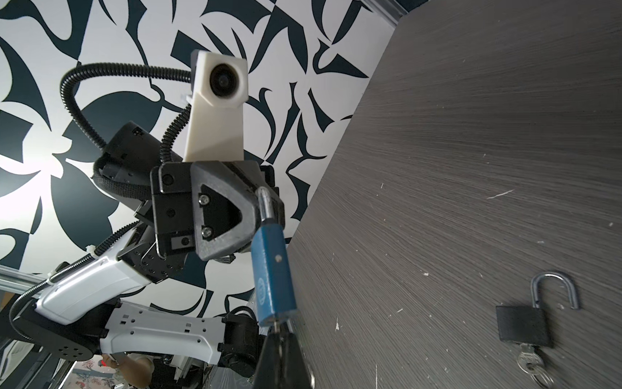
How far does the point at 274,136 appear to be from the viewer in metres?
0.692

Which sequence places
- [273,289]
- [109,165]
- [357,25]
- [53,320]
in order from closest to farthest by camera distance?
[273,289] < [109,165] < [53,320] < [357,25]

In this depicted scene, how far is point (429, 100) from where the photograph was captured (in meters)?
0.455

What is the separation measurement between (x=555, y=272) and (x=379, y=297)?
0.192m

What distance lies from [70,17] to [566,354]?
892 mm

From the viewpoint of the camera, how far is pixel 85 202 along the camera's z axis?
1.830 feet

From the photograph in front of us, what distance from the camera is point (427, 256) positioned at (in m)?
0.336

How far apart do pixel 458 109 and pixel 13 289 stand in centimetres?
105.5

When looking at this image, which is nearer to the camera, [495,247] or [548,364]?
[548,364]

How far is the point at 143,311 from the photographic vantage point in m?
0.387

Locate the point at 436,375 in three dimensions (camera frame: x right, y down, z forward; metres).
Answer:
(0.132, 0.182, 0.272)

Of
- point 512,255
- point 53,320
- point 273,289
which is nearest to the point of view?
point 273,289

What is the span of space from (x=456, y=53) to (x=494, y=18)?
0.178 feet

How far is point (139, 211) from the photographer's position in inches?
9.08

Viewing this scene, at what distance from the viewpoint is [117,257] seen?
0.270 m

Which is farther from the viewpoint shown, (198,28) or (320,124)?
(320,124)

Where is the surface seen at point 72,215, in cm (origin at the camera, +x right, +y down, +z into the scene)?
(-61.6, 5.0, 55.4)

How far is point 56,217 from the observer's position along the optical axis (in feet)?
1.779

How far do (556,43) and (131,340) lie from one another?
685 mm

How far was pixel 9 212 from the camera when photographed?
505mm

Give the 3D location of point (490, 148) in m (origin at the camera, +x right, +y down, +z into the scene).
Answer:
(0.214, -0.051, 0.329)

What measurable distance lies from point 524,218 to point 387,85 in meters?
0.406

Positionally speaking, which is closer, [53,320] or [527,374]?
[527,374]
